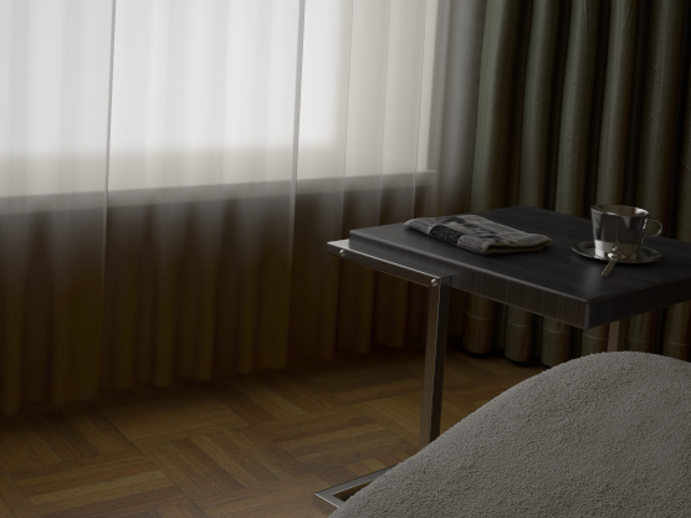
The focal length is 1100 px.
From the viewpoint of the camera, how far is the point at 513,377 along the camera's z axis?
9.21ft

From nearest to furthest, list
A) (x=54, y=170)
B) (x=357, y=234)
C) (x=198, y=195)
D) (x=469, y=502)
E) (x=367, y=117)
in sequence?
1. (x=469, y=502)
2. (x=357, y=234)
3. (x=54, y=170)
4. (x=198, y=195)
5. (x=367, y=117)

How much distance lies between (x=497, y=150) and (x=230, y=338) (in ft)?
2.68

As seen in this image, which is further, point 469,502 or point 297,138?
point 297,138

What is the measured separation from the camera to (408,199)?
276cm

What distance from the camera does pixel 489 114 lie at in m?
2.76

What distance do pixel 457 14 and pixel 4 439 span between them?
1.44 m

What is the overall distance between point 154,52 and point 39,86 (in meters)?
0.26

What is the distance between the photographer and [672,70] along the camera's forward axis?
2609mm

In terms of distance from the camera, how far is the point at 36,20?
2177 mm

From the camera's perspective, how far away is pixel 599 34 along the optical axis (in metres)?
2.69

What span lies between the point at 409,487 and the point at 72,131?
4.26ft

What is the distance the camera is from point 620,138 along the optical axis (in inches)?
105

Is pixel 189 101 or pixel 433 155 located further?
pixel 433 155

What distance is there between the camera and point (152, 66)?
7.69ft

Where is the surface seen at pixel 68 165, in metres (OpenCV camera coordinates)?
(-0.57, -0.19, 2.25)

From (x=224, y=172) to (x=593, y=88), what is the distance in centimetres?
94

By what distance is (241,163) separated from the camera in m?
2.52

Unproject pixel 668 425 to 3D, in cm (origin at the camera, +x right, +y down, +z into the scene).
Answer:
(35, 18, 120)

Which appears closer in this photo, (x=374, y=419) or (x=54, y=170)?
(x=54, y=170)

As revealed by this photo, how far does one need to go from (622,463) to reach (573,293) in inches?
19.6

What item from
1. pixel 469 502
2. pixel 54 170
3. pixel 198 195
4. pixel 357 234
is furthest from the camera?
pixel 198 195

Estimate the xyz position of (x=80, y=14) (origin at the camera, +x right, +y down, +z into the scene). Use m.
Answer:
(-0.54, -0.49, 2.19)
